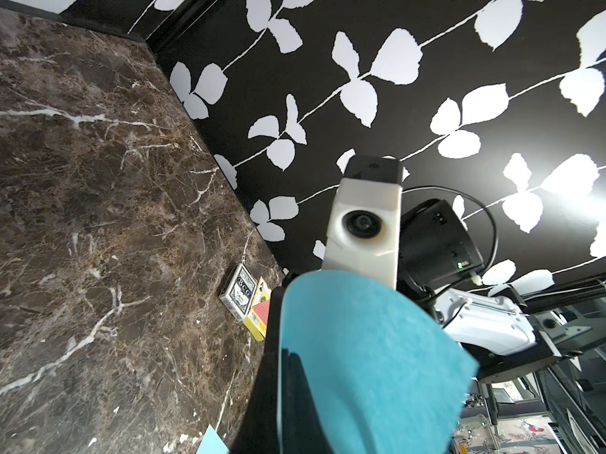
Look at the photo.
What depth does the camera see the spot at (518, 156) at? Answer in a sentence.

The spot at (518, 156) lies at roughly 616 millimetres from the camera.

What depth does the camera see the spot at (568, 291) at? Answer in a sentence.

The spot at (568, 291) lies at roughly 732 millimetres from the camera.

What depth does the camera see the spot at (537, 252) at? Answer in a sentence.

The spot at (537, 252) lies at roughly 707 millimetres from the camera.

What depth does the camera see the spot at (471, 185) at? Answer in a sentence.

The spot at (471, 185) lies at roughly 658 millimetres from the camera.

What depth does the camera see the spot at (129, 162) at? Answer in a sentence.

The spot at (129, 162) lies at roughly 393 millimetres from the camera.

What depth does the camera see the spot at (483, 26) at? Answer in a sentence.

The spot at (483, 26) lies at roughly 526 millimetres from the camera.

